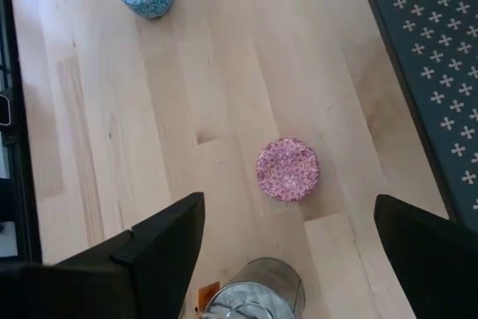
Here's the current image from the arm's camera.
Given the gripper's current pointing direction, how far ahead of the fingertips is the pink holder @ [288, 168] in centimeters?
15.8 cm
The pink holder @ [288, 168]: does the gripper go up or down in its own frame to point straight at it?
down
